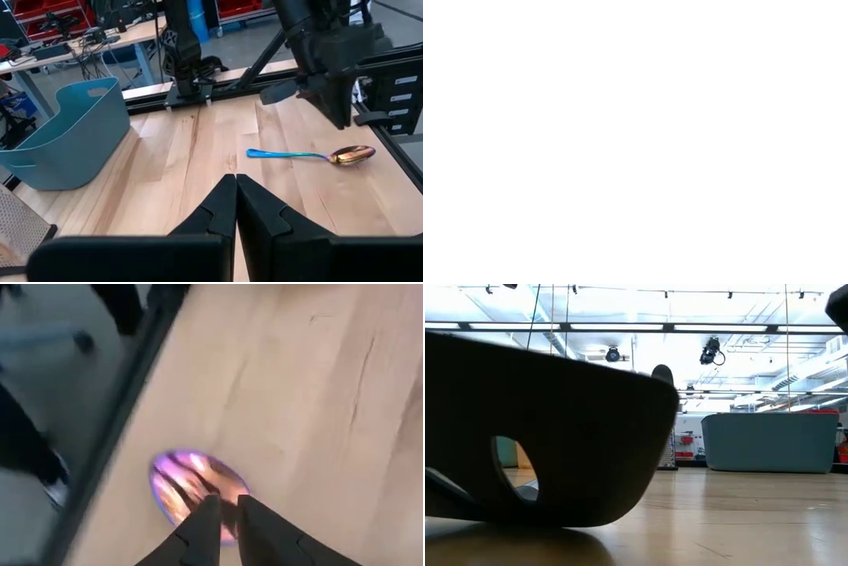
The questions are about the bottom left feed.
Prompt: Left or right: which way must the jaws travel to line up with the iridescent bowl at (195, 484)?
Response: Left

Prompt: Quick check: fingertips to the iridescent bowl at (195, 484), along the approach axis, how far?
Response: 48mm

